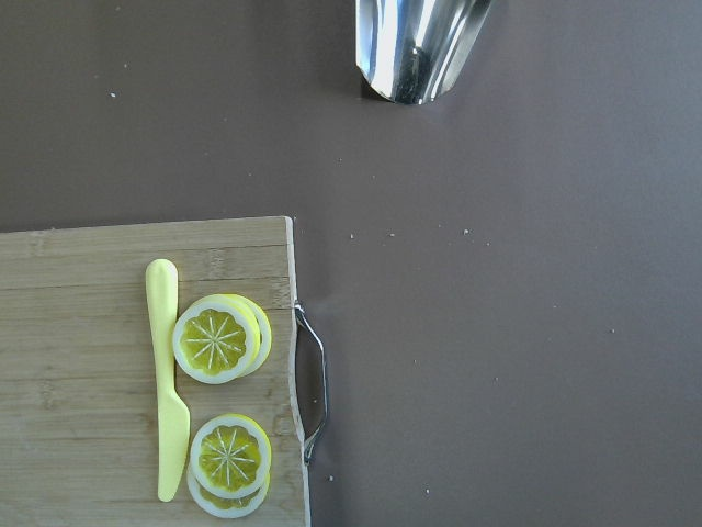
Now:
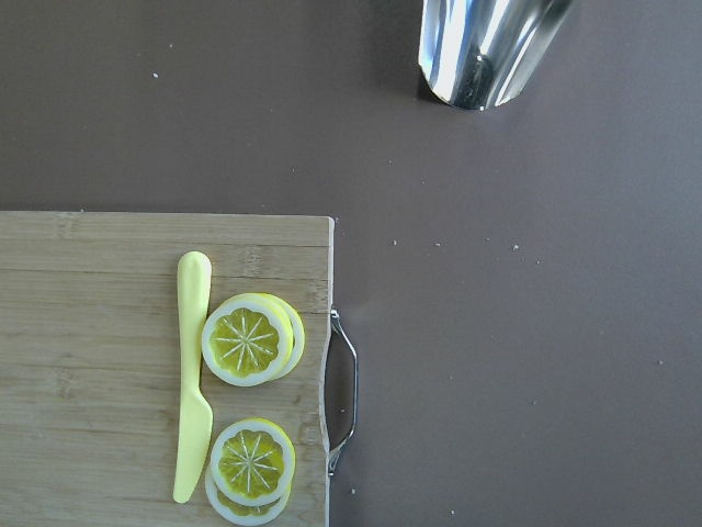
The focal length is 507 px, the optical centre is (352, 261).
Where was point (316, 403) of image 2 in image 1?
[287, 395]
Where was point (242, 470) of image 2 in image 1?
[222, 464]
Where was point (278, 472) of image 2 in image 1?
[255, 464]
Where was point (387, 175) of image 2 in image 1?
[339, 172]
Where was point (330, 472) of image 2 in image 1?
[307, 461]
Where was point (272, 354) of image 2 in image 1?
[240, 350]
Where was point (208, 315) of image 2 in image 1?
[178, 319]
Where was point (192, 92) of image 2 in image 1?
[149, 108]
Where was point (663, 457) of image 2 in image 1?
[624, 421]
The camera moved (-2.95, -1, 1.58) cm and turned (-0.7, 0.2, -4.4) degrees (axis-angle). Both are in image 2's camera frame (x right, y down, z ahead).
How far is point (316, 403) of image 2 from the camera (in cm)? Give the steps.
Same point in image 1: (287, 395)
Lens distortion: small
With the camera's turn undone = (287, 395) rotated by (0.7, -0.2, 4.4) degrees = (276, 383)
Disparity in x = 276 - 316 = -40 px
Pixels from centre = 276 - 352 = -76 px
Depth = (focal length × move right - pixels from centre × move ahead) / disparity = (507 × (-2.95) - (-76) × 1.58) / (-40) = (-1495.65 - (-120.08)) / (-40) = -1375.57 / (-40) = 34.4 cm
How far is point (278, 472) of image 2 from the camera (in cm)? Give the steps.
Same point in image 1: (255, 464)
Lens distortion: small
With the camera's turn undone = (255, 464) rotated by (0.7, -0.2, 4.4) degrees = (239, 449)
Disparity in x = 239 - 278 = -39 px
Pixels from centre = 239 - 352 = -113 px
Depth = (focal length × move right - pixels from centre × move ahead) / disparity = (507 × (-2.95) - (-113) × 1.58) / (-39) = (-1495.65 - (-178.54)) / (-39) = -1317.11 / (-39) = 33.8 cm
